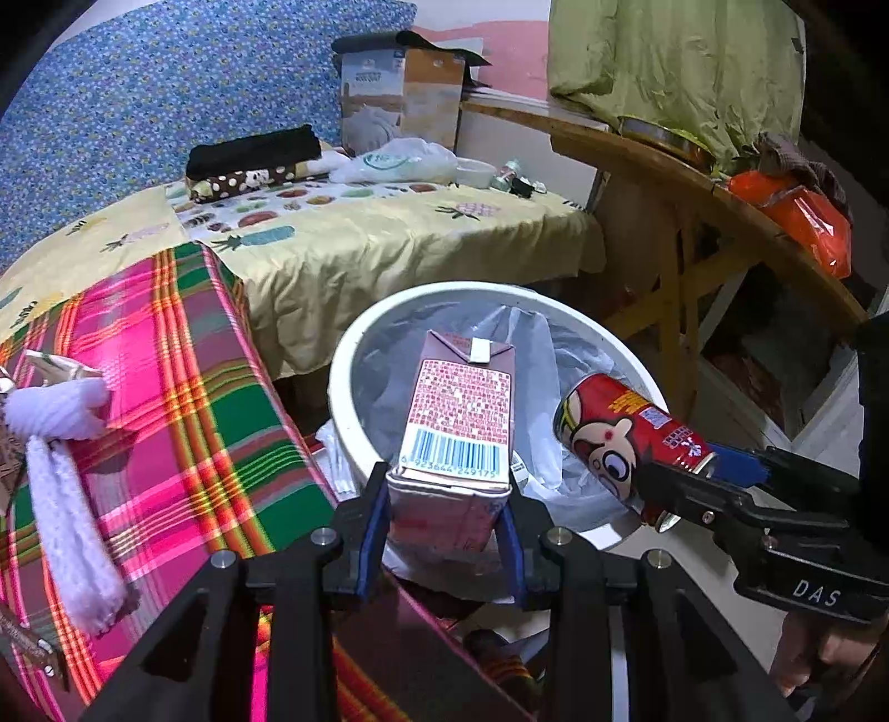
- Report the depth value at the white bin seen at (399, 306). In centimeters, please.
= 26.3
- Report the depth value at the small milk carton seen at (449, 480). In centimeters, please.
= 8.9
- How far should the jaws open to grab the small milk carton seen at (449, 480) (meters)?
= 0.032
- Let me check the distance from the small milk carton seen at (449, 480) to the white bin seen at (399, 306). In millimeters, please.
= 197
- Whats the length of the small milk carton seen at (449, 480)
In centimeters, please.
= 8.1
